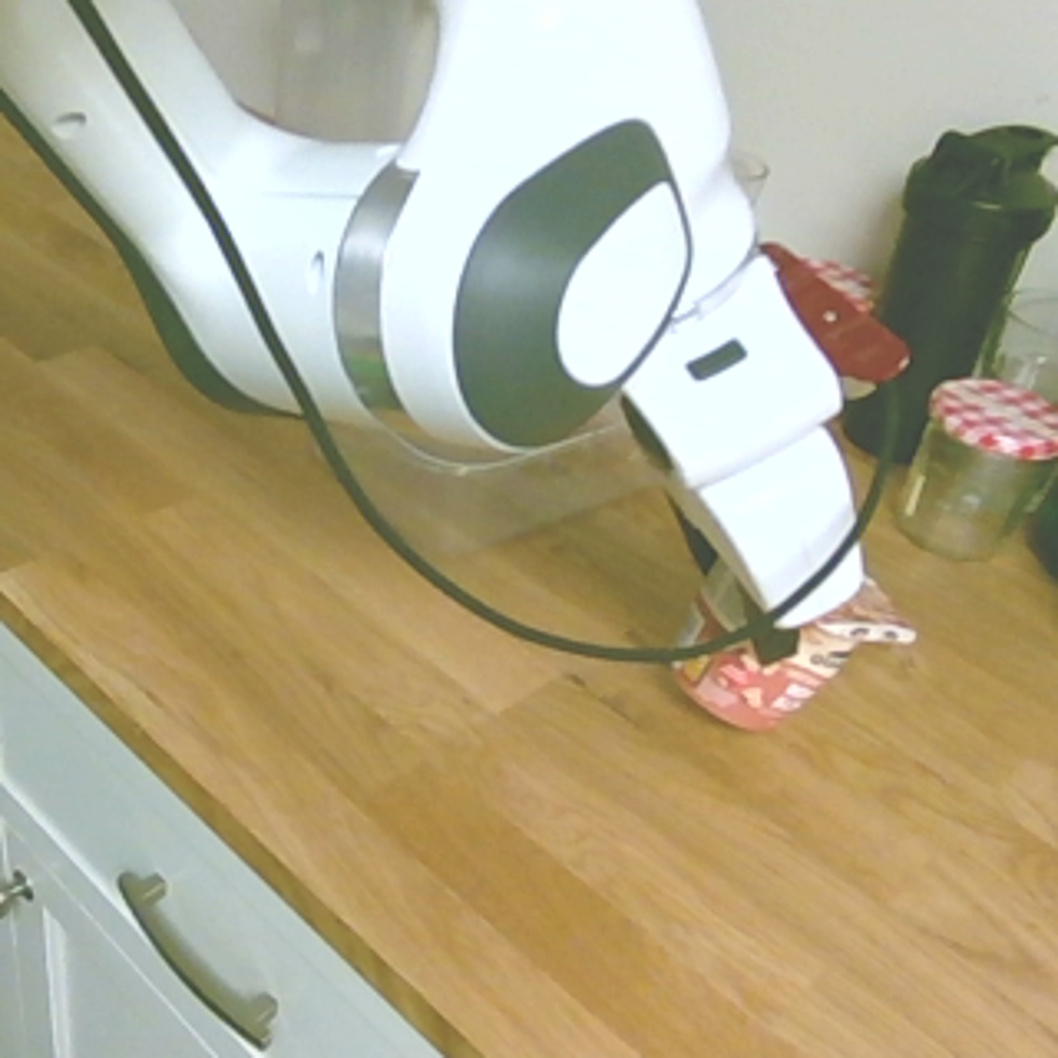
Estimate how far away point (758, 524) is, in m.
0.46
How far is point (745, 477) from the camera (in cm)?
45.9
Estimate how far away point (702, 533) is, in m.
0.63
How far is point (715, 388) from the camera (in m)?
0.45
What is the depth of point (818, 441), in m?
0.46
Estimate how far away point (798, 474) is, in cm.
45.6
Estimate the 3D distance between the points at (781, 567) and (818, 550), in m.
0.01
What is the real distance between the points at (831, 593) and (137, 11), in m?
0.31
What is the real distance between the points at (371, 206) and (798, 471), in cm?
18.0
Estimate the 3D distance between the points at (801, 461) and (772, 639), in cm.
15.0
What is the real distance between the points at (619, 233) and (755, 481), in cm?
12.1
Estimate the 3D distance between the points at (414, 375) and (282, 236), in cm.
6.8
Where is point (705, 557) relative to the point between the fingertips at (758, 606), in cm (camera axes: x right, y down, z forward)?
-2.2, -2.4, 1.2
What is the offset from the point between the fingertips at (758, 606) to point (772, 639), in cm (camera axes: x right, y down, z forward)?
-0.7, 1.4, -4.4
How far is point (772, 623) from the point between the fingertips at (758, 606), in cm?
5.6
